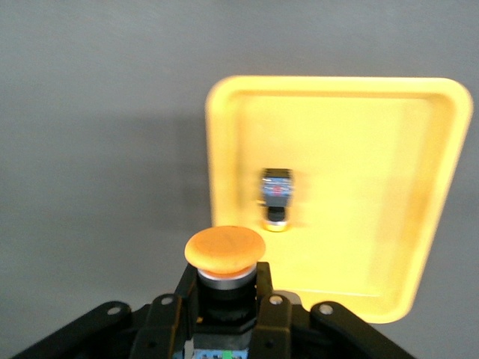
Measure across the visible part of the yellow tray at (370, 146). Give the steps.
True size ~ 27.1 cm
Edges: (211, 198), (443, 200)
Size in the image = sqrt((443 - 211)**2 + (200 - 198)**2) = 232 px
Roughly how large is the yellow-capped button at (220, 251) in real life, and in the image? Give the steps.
True size ~ 3.8 cm
Edges: (185, 251), (264, 251)
Size in the image = 264 - 185 = 79 px
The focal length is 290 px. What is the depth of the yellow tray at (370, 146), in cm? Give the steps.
Depth = focal length * true size / size in the image = 290 * 27.1 / 232 = 33.9 cm
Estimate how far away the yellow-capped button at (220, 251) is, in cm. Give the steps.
Depth = focal length * true size / size in the image = 290 * 3.8 / 79 = 13.9 cm
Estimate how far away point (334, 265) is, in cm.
41.4
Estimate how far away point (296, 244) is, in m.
0.41
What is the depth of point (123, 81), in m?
0.35
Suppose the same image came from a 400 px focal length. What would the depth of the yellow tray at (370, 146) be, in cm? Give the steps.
Depth = focal length * true size / size in the image = 400 * 27.1 / 232 = 46.7 cm
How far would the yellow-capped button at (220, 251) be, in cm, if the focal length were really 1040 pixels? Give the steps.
Depth = focal length * true size / size in the image = 1040 * 3.8 / 79 = 50.0 cm
